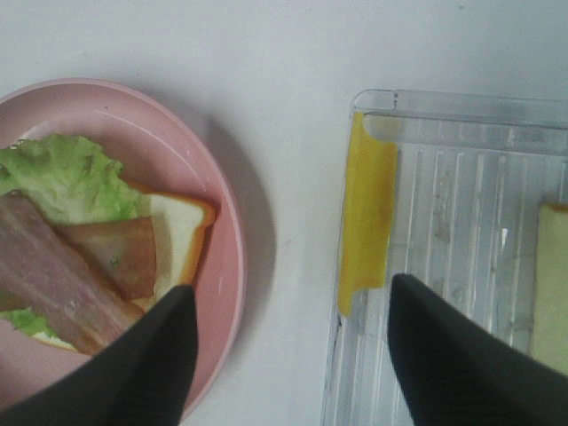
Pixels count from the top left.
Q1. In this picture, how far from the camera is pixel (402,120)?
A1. ~20.9 cm

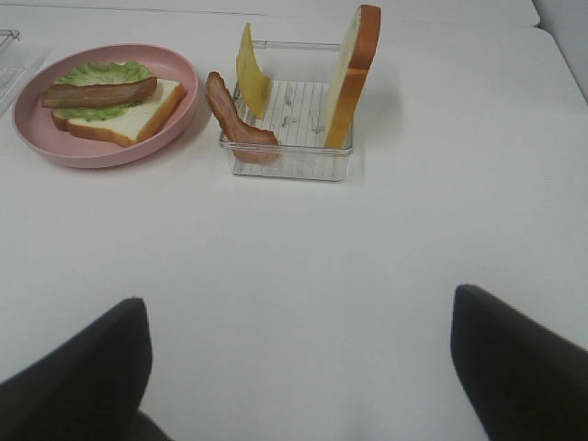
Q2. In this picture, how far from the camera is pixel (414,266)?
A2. ~41.3 cm

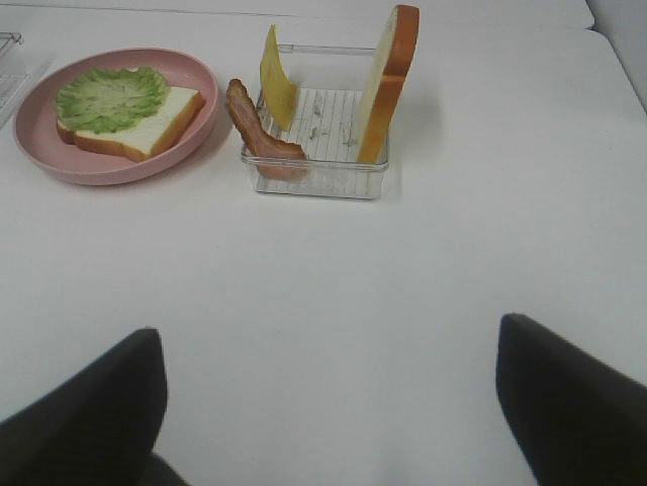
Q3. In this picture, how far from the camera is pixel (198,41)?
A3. ~66.1 cm

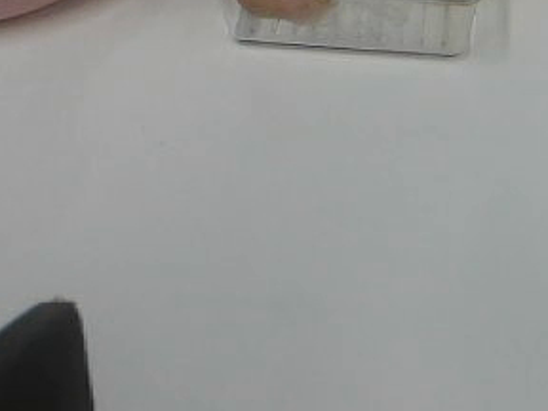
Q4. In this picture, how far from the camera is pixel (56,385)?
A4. ~11.4 cm

